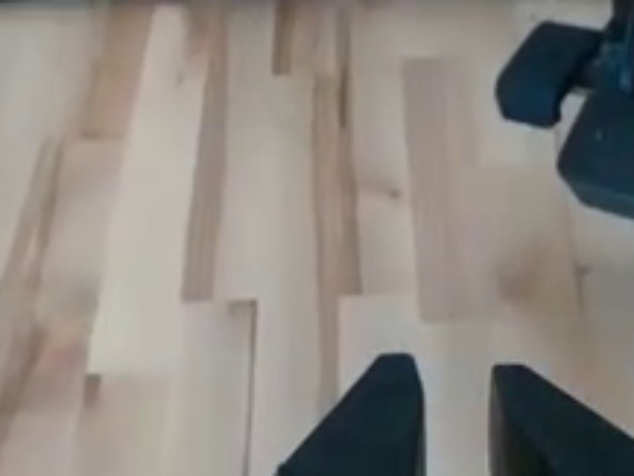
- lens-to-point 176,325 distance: 513 mm
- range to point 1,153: 606 mm
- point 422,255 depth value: 533 mm
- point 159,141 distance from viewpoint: 604 mm
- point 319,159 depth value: 585 mm
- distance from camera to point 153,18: 685 mm
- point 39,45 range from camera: 673 mm
